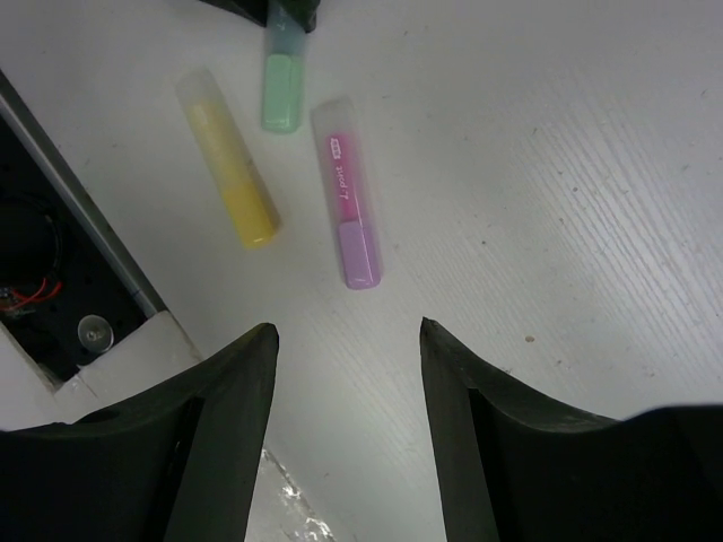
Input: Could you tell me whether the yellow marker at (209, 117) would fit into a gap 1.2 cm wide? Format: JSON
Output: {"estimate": false}
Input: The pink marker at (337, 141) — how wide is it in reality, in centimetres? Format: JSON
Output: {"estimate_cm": 2.4}
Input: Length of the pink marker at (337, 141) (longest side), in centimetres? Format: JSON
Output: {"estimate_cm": 12.0}
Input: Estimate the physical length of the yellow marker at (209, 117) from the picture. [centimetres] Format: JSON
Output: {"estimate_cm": 12.5}
